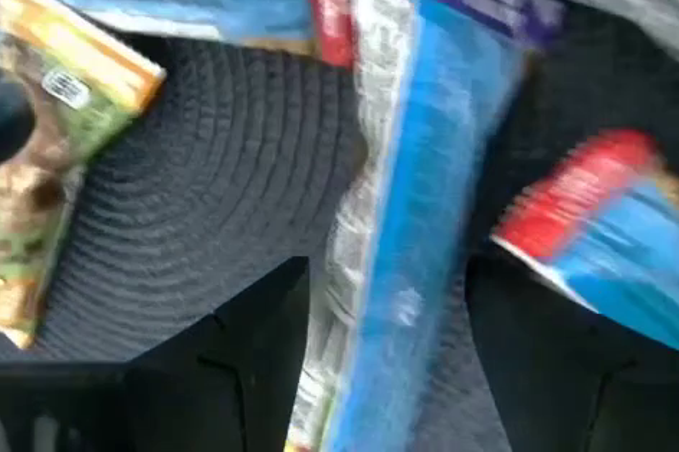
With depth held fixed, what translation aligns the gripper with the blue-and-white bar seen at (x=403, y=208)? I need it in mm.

right 1; up 20

